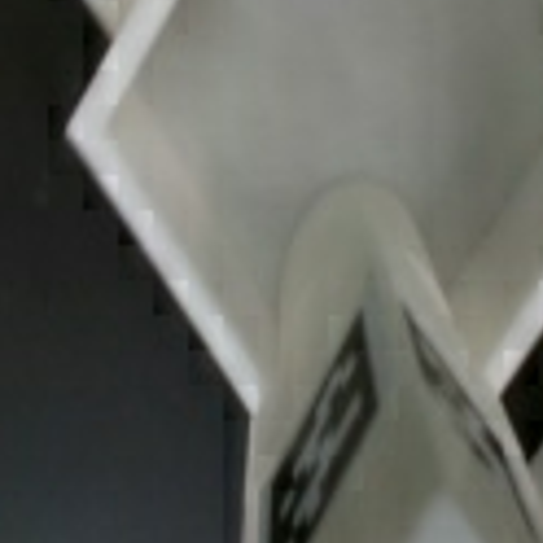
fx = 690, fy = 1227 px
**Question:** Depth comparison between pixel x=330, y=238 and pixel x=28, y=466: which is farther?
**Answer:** pixel x=28, y=466

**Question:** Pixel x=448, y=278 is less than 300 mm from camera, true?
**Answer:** yes

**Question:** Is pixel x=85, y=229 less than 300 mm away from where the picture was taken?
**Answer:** yes

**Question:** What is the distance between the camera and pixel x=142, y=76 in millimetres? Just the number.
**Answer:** 141

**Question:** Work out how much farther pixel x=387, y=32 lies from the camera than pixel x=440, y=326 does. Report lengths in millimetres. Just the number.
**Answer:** 30

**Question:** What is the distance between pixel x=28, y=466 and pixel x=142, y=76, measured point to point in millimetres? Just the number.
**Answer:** 57

